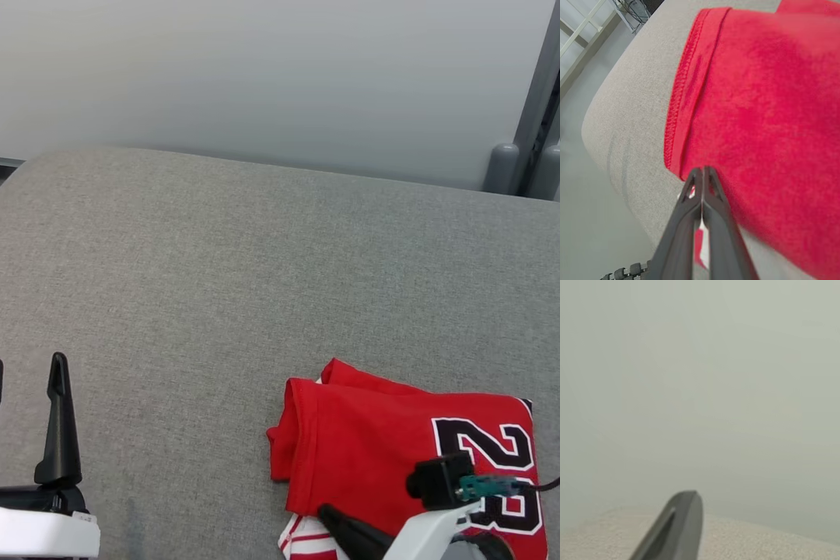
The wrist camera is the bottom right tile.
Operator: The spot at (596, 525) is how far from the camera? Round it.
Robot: 0.53 m
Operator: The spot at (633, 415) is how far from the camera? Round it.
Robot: 0.83 m
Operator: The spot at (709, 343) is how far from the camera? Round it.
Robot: 0.75 m
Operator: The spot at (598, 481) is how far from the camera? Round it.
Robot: 0.89 m
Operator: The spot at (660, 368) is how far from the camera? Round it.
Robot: 0.79 m
